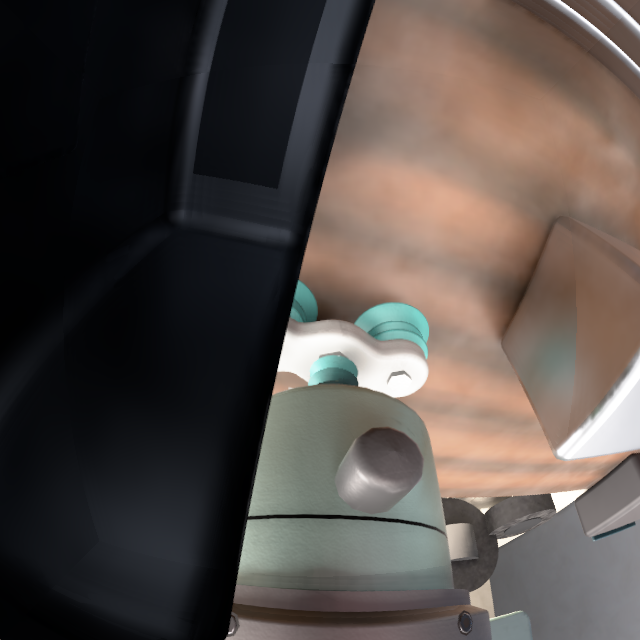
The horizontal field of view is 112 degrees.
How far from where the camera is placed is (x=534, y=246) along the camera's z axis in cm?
10.5

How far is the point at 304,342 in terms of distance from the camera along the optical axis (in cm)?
10.5

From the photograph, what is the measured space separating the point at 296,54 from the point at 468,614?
0.10 meters

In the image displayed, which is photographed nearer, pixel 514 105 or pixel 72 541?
pixel 72 541

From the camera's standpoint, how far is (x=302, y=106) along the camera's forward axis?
5.7 centimetres

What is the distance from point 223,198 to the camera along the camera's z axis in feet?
0.23

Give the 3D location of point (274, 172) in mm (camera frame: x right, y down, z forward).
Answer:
(-10, -32, 65)

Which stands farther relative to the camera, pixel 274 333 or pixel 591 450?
pixel 591 450

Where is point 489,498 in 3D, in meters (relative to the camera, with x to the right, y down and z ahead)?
(1.360, 1.432, 2.106)

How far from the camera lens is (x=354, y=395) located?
0.07m

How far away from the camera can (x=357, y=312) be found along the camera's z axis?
0.13m

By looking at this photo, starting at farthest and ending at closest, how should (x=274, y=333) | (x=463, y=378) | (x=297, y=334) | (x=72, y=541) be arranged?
(x=463, y=378) → (x=297, y=334) → (x=274, y=333) → (x=72, y=541)

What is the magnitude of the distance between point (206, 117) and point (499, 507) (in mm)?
2580

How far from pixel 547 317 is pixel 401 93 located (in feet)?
0.30

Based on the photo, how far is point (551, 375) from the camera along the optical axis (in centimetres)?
9.1

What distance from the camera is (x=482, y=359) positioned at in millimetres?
139

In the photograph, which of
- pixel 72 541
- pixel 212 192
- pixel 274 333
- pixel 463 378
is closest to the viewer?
pixel 72 541

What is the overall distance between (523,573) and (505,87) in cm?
467.3

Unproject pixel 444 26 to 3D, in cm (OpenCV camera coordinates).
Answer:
(3.8, -8.9, 6.5)

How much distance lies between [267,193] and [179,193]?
0.069 ft

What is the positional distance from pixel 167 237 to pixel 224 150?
23 millimetres

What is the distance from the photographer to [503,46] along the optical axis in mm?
66

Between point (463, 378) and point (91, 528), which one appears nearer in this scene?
point (91, 528)
